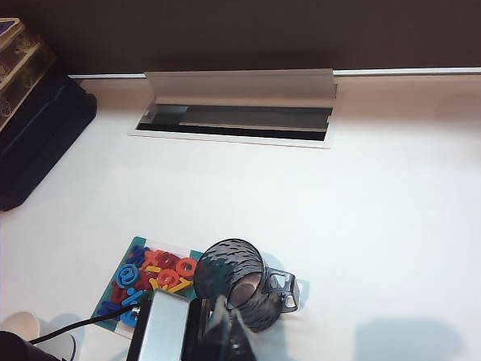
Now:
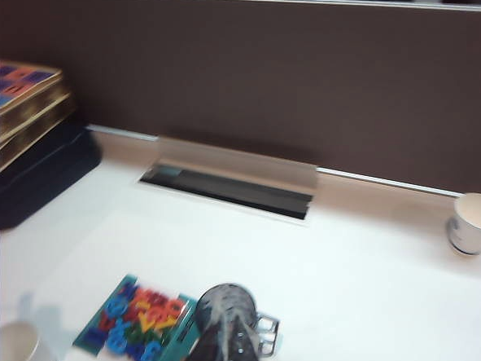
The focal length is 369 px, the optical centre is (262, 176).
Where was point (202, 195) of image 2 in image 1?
[204, 133]
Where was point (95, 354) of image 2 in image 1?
[113, 330]
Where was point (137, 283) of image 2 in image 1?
[145, 247]
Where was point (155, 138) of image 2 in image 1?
[143, 74]
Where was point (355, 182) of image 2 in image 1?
[384, 79]
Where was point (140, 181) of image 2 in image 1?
[138, 128]
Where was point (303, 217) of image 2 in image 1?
[322, 138]
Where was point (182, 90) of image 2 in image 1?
[151, 9]
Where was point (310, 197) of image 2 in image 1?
[329, 110]
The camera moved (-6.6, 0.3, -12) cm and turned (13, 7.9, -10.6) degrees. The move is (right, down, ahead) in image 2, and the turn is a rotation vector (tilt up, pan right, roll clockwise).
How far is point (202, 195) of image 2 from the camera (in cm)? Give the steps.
In image 1: (204, 133)
Lens distortion: small
With the camera's turn undone = (204, 133) rotated by (-13, -7.9, 10.6) degrees = (152, 202)
Disparity in x = 152 - 202 = -50 px
Pixels from centre = 152 - 262 = -110 px
Depth = (focal length * move right - pixels from centre * move ahead) / disparity = (369 * (-6.6) - (-110) * (-12)) / (-50) = (-2435.4 - 1320) / (-50) = -3755.4 / (-50) = 75.1 cm
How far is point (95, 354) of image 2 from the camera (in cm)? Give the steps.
In image 1: (113, 330)
Lens distortion: small
With the camera's turn undone = (113, 330) rotated by (-13, -7.9, 10.6) degrees = (-16, 414)
Disparity in x = -16 - 95 = -111 px
Pixels from centre = -16 - 262 = -278 px
Depth = (focal length * move right - pixels from centre * move ahead) / disparity = (369 * (-6.6) - (-278) * (-12)) / (-111) = (-2435.4 - 3336) / (-111) = -5771.4 / (-111) = 52.0 cm
